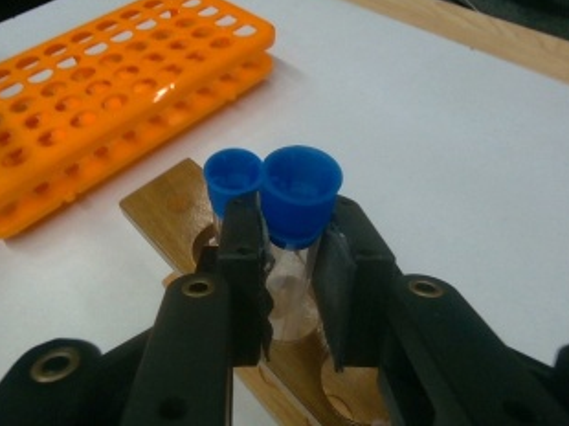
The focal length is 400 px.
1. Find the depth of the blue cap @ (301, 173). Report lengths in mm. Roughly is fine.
about 74 mm
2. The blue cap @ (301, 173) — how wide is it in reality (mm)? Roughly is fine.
about 13 mm
